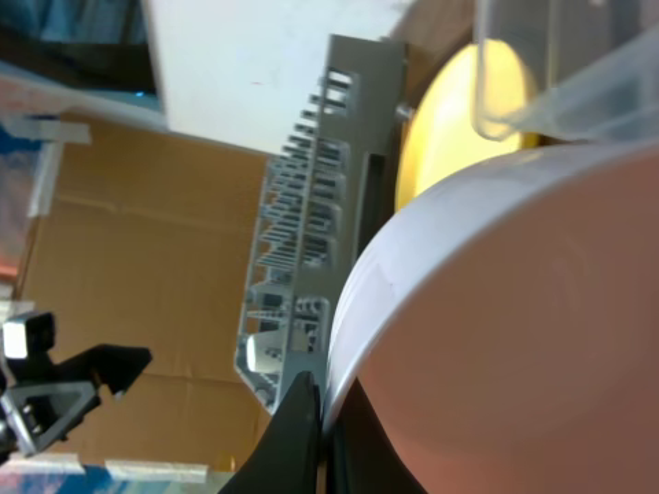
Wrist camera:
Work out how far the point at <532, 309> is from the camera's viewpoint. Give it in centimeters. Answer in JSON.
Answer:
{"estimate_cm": 13.3}
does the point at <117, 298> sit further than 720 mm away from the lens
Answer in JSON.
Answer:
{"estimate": true}
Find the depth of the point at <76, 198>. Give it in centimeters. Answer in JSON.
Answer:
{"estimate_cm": 105.8}
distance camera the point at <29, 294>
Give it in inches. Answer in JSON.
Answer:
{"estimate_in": 39.6}
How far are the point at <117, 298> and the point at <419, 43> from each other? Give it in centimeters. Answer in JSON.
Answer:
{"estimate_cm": 88.5}
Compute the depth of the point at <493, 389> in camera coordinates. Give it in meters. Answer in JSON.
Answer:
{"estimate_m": 0.137}
